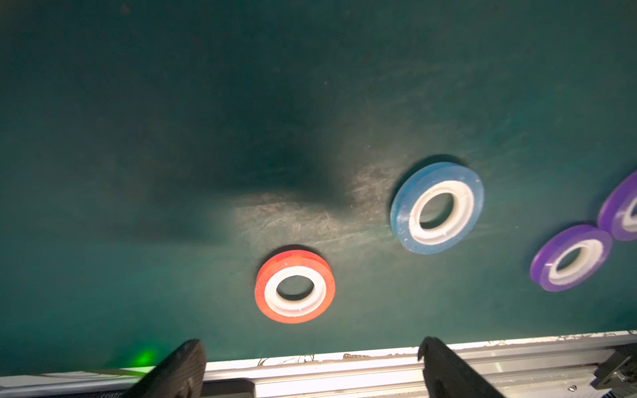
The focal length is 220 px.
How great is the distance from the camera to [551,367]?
264 millimetres

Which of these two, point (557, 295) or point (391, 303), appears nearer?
point (391, 303)

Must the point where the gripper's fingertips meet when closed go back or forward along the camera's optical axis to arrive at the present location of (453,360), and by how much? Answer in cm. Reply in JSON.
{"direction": "back", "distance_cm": 2.1}

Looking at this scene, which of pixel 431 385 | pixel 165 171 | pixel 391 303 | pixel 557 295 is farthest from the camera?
pixel 557 295

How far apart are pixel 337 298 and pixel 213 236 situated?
95 mm

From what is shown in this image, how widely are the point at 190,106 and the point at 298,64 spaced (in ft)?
0.17

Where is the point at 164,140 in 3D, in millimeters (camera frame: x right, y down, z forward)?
(-69, -30, 102)

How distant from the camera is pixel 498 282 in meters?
0.18

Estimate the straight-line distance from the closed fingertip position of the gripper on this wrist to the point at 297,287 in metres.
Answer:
0.06

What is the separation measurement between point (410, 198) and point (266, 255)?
9.1cm

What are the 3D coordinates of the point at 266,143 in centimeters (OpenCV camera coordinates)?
(-2.4, -3.0, 10.9)

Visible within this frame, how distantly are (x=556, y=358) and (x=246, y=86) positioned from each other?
1.331ft

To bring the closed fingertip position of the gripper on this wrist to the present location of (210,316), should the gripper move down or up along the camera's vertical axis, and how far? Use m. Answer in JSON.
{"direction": "down", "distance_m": 0.019}

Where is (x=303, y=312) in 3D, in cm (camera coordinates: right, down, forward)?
(-0.8, 6.9, 16.0)

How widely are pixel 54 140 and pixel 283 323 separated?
0.499ft

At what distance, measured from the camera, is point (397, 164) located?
0.401ft

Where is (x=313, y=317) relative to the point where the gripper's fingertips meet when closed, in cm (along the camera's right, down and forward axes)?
(-0.1, 2.3, 6.8)

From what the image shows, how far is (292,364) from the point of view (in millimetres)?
197

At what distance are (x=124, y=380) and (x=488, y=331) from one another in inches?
12.60

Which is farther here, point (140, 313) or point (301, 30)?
point (140, 313)

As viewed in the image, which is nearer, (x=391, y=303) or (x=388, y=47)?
(x=388, y=47)

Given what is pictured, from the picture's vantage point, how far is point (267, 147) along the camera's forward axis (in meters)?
0.11

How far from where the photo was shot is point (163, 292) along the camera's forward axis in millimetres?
141

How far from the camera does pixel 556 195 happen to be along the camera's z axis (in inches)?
5.83

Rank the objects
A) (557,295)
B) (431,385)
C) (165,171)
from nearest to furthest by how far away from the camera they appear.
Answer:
(431,385)
(165,171)
(557,295)

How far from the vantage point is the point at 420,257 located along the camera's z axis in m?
0.16

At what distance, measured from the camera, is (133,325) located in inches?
5.89
